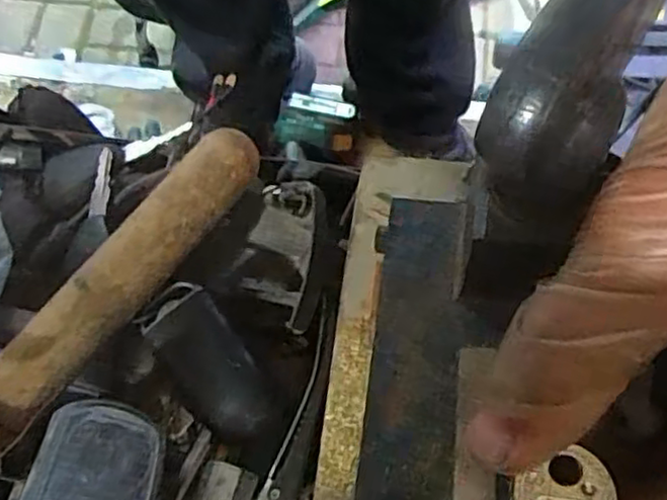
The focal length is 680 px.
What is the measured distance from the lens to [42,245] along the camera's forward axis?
0.28 meters

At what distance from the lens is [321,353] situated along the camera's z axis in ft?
0.85

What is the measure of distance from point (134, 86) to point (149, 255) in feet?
2.62

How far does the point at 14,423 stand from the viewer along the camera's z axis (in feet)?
0.73

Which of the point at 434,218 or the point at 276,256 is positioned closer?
the point at 434,218

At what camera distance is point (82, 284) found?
0.23 m

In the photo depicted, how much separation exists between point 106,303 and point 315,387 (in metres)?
0.08

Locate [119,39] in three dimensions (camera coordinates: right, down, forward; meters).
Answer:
(-0.422, -0.414, 1.371)

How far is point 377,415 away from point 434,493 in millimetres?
24

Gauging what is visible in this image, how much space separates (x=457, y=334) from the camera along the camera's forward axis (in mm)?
178

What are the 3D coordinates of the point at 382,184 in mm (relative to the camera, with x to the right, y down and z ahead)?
(18, -24, 253)

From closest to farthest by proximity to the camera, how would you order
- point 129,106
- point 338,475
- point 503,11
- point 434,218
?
point 434,218 → point 338,475 → point 129,106 → point 503,11

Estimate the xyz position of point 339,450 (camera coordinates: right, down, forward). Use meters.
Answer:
(0.002, 0.065, 0.217)

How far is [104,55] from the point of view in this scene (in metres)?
1.35

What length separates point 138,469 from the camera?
0.707 ft

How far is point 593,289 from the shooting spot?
12.2cm

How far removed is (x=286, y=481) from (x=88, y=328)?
85 millimetres

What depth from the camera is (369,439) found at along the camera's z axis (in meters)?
0.17

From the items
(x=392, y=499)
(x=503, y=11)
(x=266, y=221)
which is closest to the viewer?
(x=392, y=499)

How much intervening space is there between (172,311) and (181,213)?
0.120 ft

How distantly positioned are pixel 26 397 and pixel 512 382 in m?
0.16

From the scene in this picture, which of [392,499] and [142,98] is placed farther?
[142,98]

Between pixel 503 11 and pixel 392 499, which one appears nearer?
pixel 392 499
